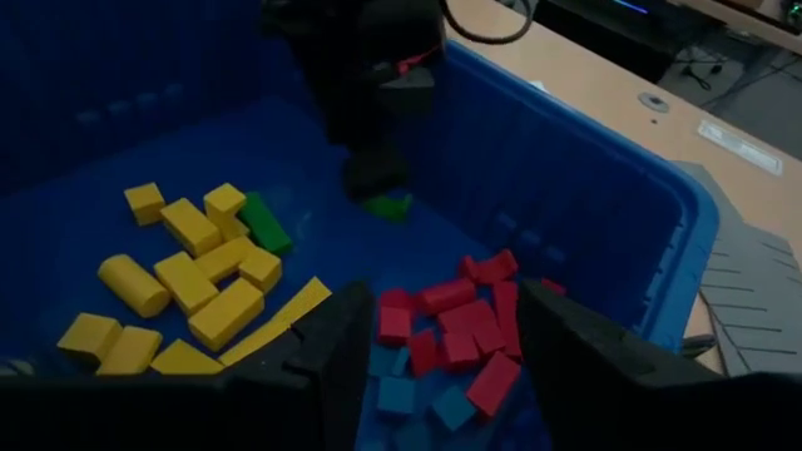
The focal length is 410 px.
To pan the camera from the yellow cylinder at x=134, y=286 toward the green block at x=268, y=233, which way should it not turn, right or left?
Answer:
Left.
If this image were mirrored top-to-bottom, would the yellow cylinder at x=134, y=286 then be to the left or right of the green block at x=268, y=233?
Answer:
Left.
